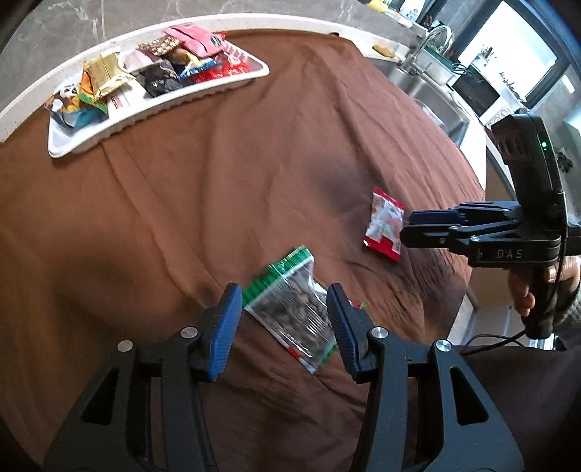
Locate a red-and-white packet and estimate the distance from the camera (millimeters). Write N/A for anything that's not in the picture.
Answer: (385, 225), 235 mm
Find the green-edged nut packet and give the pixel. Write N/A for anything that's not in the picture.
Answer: (291, 316)
